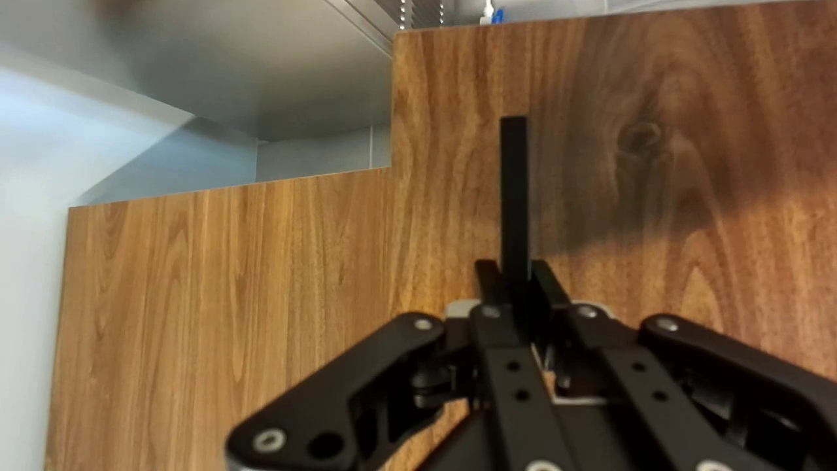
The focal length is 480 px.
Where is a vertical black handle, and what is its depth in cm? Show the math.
Pixel: (514, 182)
Edge pixels: (514, 116), (516, 295)
Apparent size = √((516 - 514)² + (295 - 116)²) = 179 px
Physical size ≈ 5.6 cm
Distance from the camera = focal length · physical size / apparent size = 480 · 5.6 / 179 = 15.0 cm
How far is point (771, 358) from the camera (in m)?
0.107
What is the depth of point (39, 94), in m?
0.628
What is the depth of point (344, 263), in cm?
44.0
